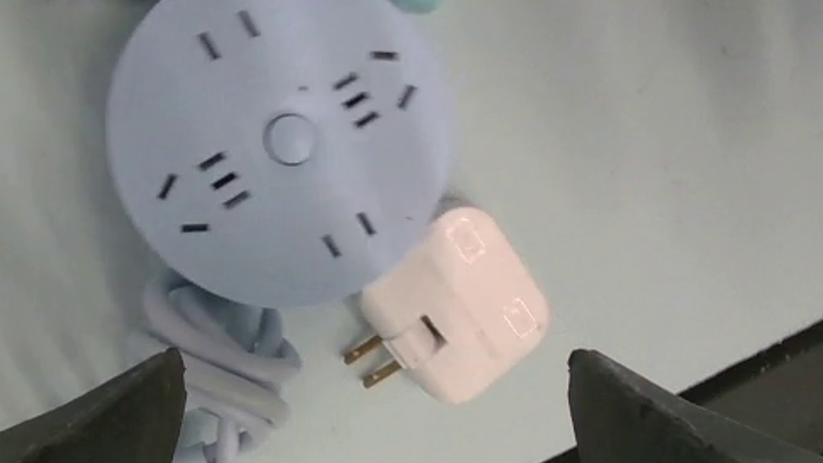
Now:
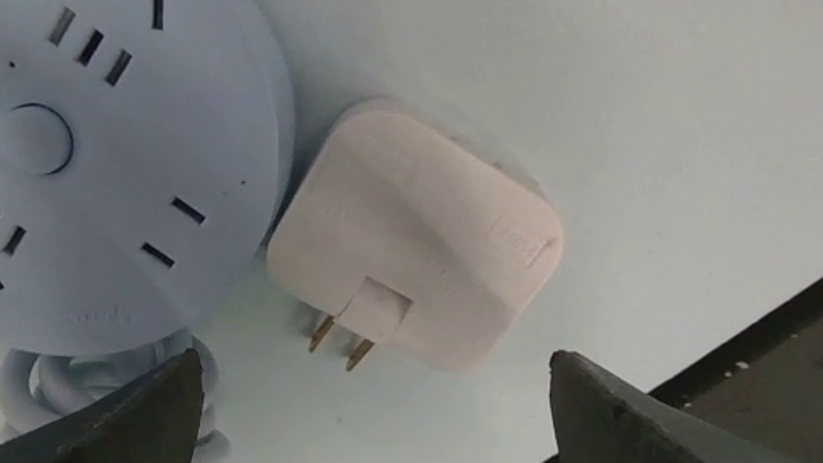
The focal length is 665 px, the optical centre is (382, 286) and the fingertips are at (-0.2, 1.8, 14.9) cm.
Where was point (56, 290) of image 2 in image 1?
[246, 246]
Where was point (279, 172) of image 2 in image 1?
[426, 221]
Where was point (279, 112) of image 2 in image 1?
[441, 187]
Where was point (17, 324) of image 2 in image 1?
[201, 260]
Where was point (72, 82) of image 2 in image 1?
[333, 115]
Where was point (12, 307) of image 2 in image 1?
[205, 246]
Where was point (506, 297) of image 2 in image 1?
[505, 355]
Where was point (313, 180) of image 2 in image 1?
[425, 237]
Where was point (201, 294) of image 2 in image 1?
[345, 284]
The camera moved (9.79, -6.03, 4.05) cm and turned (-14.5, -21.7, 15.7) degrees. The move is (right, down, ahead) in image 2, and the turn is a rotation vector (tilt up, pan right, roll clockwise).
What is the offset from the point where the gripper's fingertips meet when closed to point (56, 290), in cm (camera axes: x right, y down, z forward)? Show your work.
Same point in image 1: (246, 246)
Lens distortion: small
With the camera's turn undone = (246, 246) rotated by (14.5, 21.7, -15.7) degrees = (469, 77)
Shift in x = 469 - 56 = 413 px
Pixels from centre = 469 - 382 = 87 px
Depth = (focal length × move right - pixels from centre × move ahead) / shift = (665 × 9.79 - 87 × 4.05) / 413 = (6510.35 - 352.35) / 413 = 6158 / 413 = 14.9 cm
Right of the camera = (x - centre x) × depth / focal length = (56 - 382) × 14.9 / 665 = -7.3 cm
Down from the camera = (y - centre y) × depth / focal length = (290 - 286) × 14.9 / 665 = 0.1 cm
Offset = (right, down, depth) - fingertips = (-7.3, 0.1, 14.9) - (-0.2, 1.8, 14.9) = (-7.1, -1.7, 0.0) cm
Would the fingertips close on that exact spot? no
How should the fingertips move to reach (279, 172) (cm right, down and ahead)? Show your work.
Same point in image 1: (426, 221)
Lens distortion: small
With the camera's turn undone = (426, 221) rotated by (14.5, 21.7, -15.7) degrees = (659, -23)
Shift in x = 659 - 279 = 380 px
Pixels from centre = 659 - 382 = 277 px
Depth = (focal length × move right - pixels from centre × move ahead) / shift = (665 × 9.79 - 277 × 4.05) / 380 = (6510.35 - 1121.85) / 380 = 5388.5 / 380 = 14.2 cm
Right of the camera = (x - centre x) × depth / focal length = (279 - 382) × 14.2 / 665 = -2.2 cm
Down from the camera = (y - centre y) × depth / focal length = (172 - 286) × 14.2 / 665 = -2.4 cm
Offset = (right, down, depth) - fingertips = (-2.2, -2.4, 14.2) - (-0.2, 1.8, 14.9) = (-2.0, -4.2, -0.7) cm
Would the fingertips close on that exact spot? no
